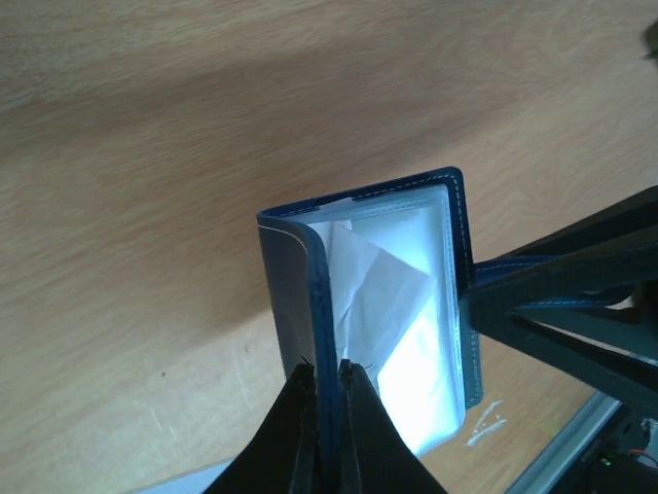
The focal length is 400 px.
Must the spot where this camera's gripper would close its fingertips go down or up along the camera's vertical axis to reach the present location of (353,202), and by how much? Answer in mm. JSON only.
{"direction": "up", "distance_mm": 48}

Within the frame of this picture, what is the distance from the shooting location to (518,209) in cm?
30.0

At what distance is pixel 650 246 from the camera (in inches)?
4.21

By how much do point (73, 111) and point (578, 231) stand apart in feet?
0.66

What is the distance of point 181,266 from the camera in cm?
18.3

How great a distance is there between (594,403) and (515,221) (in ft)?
0.77

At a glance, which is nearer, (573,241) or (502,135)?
(573,241)

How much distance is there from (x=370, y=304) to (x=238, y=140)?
10.5 centimetres

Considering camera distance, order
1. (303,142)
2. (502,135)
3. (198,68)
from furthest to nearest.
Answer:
(502,135)
(303,142)
(198,68)

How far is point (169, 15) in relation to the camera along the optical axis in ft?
0.55

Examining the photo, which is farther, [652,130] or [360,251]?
[652,130]

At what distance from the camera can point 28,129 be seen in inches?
5.88

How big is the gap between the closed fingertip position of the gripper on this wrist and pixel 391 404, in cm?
5.6

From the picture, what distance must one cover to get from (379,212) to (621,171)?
13.73 inches

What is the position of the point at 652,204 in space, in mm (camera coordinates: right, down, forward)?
(116, -14, 141)

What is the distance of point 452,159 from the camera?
25.9 cm

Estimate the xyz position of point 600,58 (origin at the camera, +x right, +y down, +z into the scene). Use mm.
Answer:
(227, -153, 329)

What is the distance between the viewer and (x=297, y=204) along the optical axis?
0.426 feet

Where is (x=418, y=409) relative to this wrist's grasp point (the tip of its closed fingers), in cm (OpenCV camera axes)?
(3.3, 2.6, 5.1)

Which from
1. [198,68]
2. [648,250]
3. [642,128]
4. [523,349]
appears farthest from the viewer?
[642,128]

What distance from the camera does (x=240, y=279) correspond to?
0.20 m

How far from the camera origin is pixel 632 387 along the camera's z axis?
0.12 m

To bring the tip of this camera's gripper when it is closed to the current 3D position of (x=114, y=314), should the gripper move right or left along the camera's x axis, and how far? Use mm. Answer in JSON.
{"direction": "left", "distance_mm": 91}

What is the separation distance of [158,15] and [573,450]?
473 mm

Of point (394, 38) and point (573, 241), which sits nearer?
point (573, 241)

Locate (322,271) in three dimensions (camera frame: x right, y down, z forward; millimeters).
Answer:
(-1, 6, 89)
